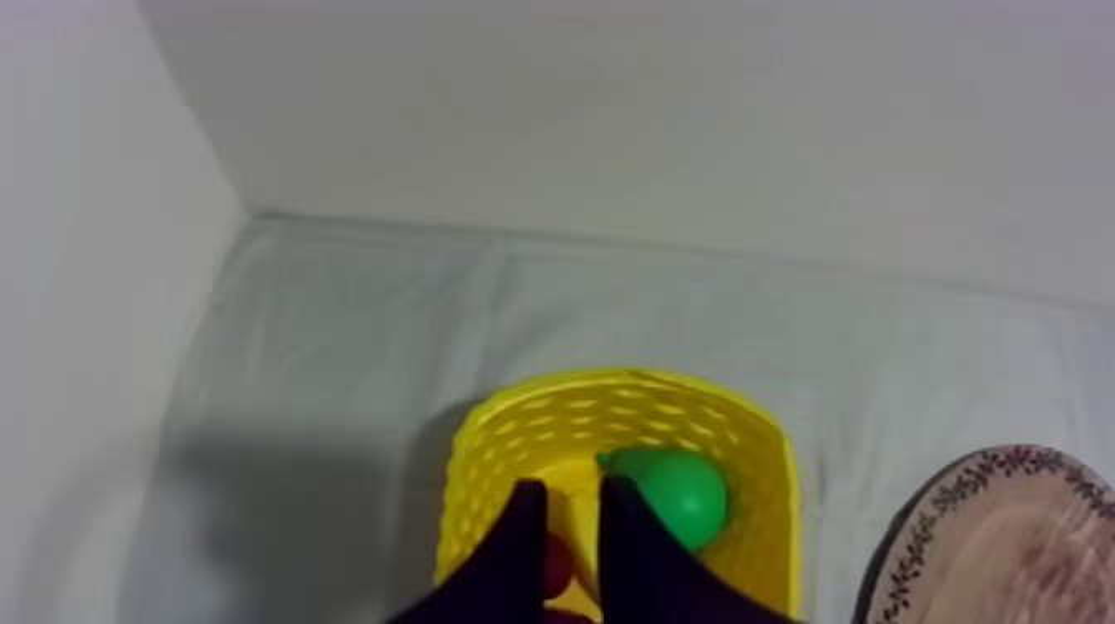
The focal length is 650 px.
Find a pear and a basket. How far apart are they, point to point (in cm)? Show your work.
Pear: pixel (672, 493), depth ≈ 38.6 cm
Basket: pixel (496, 435), depth ≈ 37.3 cm
Difference across the image ≈ 11.5 cm
Depth difference = 38.6 − 37.3 = 1.3 cm
Distance = √(difference across the image² + depth difference²) = √(11.5² + 1.3²) = 11.6 cm
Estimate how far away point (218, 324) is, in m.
0.51
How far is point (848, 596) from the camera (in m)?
0.40
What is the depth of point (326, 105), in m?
0.45
